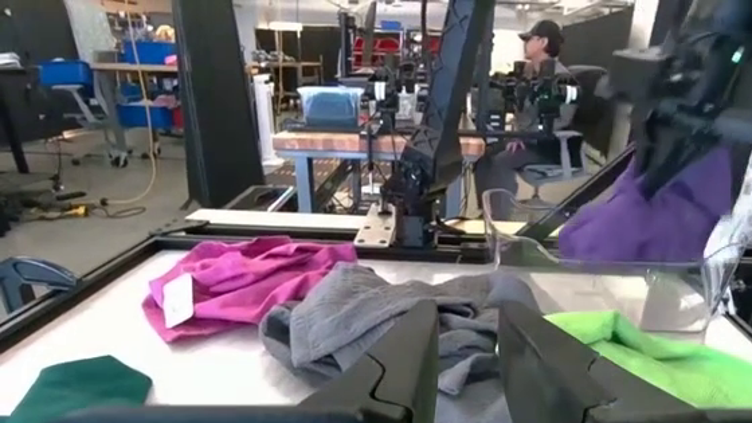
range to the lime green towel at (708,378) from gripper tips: 366 mm
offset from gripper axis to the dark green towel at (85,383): 264 mm to the left; 146 mm down
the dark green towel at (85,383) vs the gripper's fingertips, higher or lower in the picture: lower
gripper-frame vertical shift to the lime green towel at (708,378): 182 mm down
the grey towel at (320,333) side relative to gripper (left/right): left
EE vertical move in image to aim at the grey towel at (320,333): down
